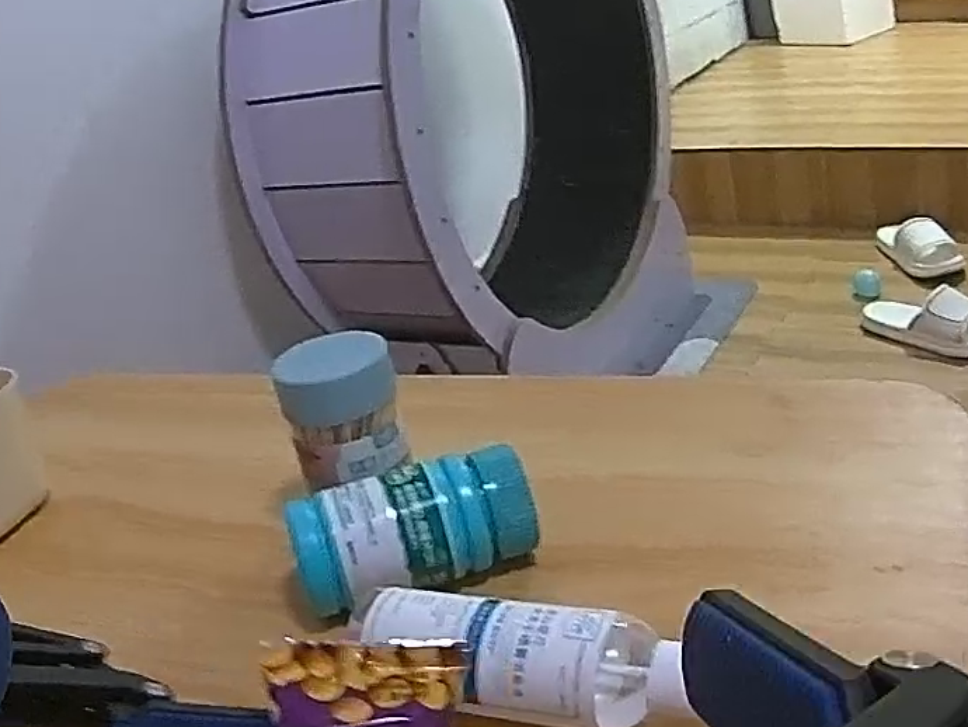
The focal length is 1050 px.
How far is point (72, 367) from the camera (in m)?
1.313
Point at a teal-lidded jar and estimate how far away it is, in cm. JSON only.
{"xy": [444, 519], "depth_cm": 37.8}
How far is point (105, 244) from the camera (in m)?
1.335
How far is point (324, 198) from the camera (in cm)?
129.9
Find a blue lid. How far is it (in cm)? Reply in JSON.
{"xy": [327, 381], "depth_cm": 41.5}
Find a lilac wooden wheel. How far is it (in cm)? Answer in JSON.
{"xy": [584, 285], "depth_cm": 164.5}
